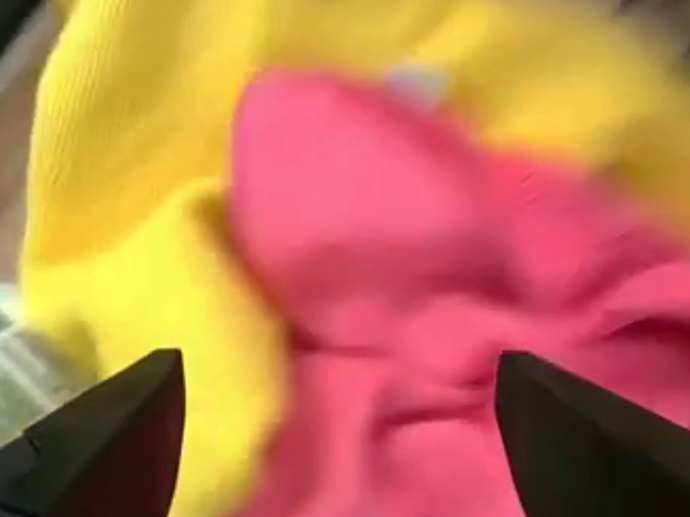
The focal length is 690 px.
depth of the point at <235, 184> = 21.1 centimetres
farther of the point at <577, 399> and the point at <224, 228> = the point at <224, 228>
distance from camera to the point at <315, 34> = 23.1 centimetres
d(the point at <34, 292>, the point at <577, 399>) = 19.6 centimetres
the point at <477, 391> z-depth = 21.8 centimetres
